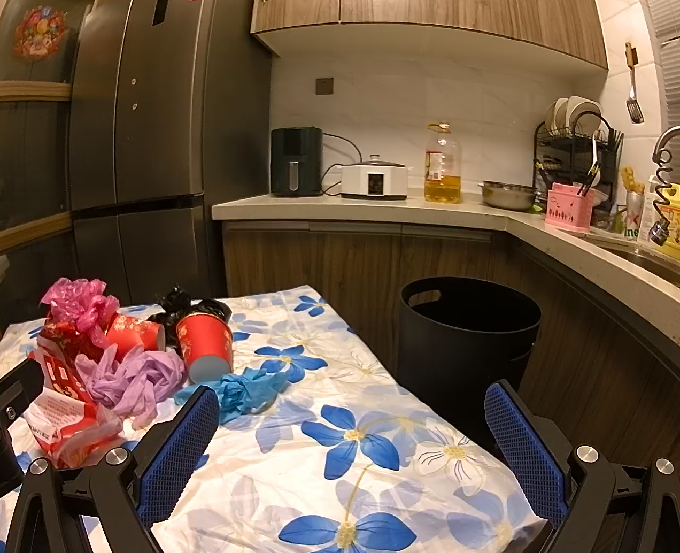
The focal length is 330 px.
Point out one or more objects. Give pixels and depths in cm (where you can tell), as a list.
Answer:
- black bin (464, 331): 36.6 cm
- kitchen counter (411, 208): 96.4 cm
- sink (678, 273)
- blue gloves (245, 390): 32.1 cm

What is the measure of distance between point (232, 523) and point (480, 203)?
1.48m

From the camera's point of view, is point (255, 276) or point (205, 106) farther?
point (255, 276)

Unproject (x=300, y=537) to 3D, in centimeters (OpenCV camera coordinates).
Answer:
(-3.4, 20.2, 19.2)

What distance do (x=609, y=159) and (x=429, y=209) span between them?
0.85 meters

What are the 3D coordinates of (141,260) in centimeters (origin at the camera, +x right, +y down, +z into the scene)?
(-71.9, -6.9, 102.2)

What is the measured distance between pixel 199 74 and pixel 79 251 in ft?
2.91

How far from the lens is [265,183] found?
59.40 inches

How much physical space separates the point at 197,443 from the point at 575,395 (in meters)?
0.67

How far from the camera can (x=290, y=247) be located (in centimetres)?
107.3

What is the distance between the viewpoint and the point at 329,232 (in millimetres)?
1040

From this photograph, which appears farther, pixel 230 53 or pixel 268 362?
pixel 230 53

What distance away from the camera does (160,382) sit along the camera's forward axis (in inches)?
13.06

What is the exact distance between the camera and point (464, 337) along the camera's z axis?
368 mm

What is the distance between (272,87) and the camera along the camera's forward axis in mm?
1421

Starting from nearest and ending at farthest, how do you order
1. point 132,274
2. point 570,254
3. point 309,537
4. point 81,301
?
point 309,537 < point 81,301 < point 570,254 < point 132,274

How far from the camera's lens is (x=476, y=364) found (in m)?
0.38

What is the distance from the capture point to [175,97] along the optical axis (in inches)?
32.69
